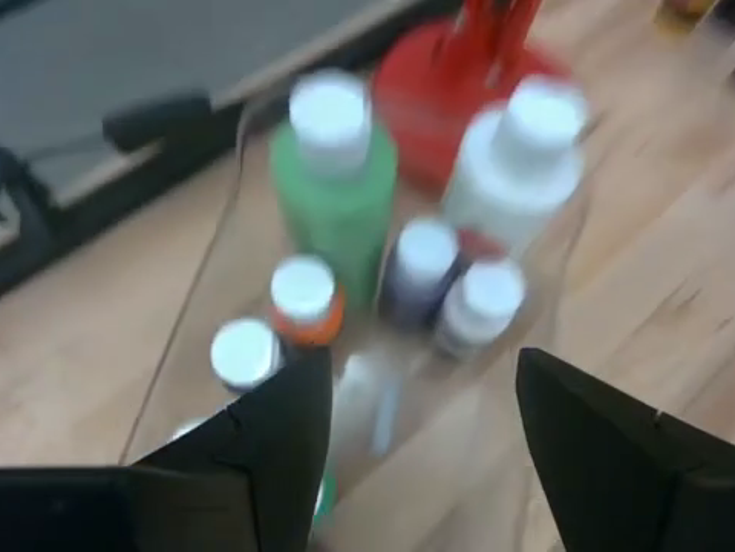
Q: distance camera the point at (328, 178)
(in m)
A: 0.182 meters
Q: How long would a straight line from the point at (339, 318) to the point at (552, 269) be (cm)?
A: 16.6 centimeters
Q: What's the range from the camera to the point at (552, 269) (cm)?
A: 32.9 centimeters
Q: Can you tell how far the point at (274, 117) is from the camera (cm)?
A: 36.1 centimeters
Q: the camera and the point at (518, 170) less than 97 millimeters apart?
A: nope
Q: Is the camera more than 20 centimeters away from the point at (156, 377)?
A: yep
